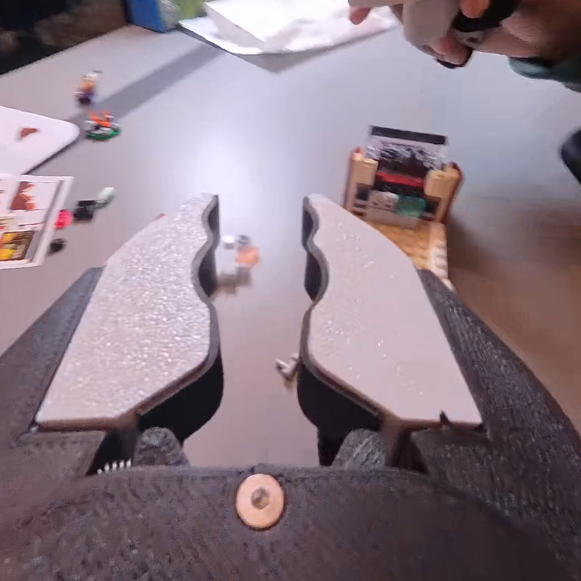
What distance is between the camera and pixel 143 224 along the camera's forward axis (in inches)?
10.80

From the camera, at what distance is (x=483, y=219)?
0.967 feet

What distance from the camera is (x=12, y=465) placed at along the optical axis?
5.9 centimetres

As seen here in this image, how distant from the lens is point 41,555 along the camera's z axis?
0.049 m

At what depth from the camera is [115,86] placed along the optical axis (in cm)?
40.6

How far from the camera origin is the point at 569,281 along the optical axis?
0.263 m

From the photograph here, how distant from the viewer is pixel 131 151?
328mm

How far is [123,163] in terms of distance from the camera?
0.319 metres

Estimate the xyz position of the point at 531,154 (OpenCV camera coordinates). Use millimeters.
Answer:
(210, -126, 353)

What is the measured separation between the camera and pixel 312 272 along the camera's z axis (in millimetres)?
102

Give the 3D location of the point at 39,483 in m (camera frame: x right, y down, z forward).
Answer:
(-0.035, 0.025, 0.058)
